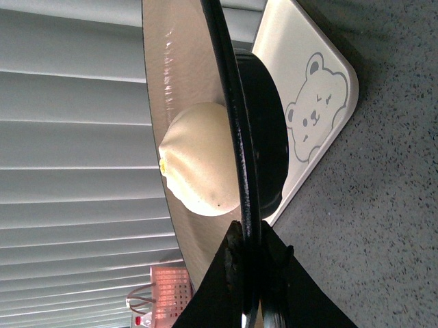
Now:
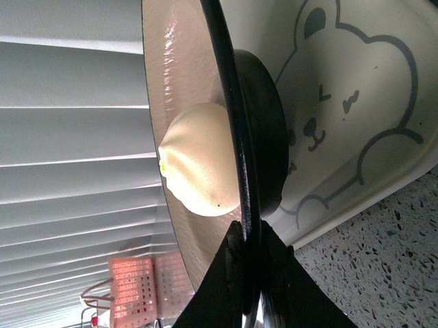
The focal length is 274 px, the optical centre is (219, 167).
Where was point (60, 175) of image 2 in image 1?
[131, 180]
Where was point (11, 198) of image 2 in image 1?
[94, 196]
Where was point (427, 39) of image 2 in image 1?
[348, 73]
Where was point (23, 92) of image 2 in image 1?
[127, 113]
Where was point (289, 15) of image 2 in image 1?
[303, 64]
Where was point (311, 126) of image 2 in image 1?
[314, 113]
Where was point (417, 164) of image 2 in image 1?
[349, 117]
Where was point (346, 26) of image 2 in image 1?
[326, 68]
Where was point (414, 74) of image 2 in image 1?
[346, 84]
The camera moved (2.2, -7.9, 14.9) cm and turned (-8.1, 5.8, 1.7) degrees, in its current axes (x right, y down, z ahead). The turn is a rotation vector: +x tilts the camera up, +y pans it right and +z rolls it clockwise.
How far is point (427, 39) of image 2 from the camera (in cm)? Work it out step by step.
Same point in image 1: (348, 73)
Lens distortion: small
Corrected for the turn = (348, 73) rotated by (8.1, -5.8, -1.7) degrees = (319, 29)
Disparity in x = 319 - 427 = -108 px
Pixels from centre = 319 - 219 = 100 px
Depth = (focal length · move right - pixels from centre · move ahead) / disparity = (274 · 2.2 - 100 · 14.9) / (-108) = (602.8 - 1490) / (-108) = -887.2 / (-108) = 8.2 cm
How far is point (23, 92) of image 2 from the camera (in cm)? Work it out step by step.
Same point in image 1: (127, 113)
Lens distortion: small
Corrected for the turn = (127, 113) rotated by (8.1, -5.8, -1.7) degrees = (88, 72)
Disparity in x = 88 - 23 = 65 px
Pixels from centre = 88 - 219 = -131 px
Depth = (focal length · move right - pixels from centre · move ahead) / disparity = (274 · 2.2 - (-131) · 14.9) / 65 = (602.8 - (-1951.9)) / 65 = 2554.7 / 65 = 39.3 cm
